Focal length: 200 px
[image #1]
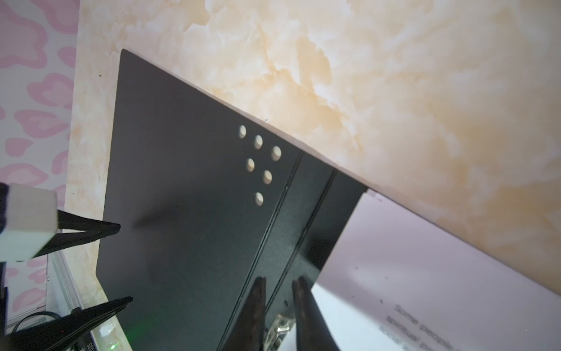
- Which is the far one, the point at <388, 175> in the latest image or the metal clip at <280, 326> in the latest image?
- The metal clip at <280, 326> in the latest image.
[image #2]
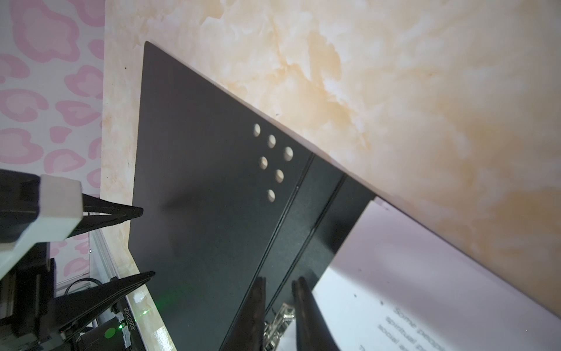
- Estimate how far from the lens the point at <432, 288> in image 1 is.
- Approximately 80 millimetres.
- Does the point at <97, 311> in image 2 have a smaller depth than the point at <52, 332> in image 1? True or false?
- False.
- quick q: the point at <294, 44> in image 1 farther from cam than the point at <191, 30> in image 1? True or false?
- False.
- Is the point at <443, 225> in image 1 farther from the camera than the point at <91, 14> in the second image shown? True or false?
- False.
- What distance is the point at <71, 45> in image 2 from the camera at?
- Approximately 347 millimetres.
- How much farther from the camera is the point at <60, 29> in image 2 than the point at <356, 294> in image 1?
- 234 millimetres.
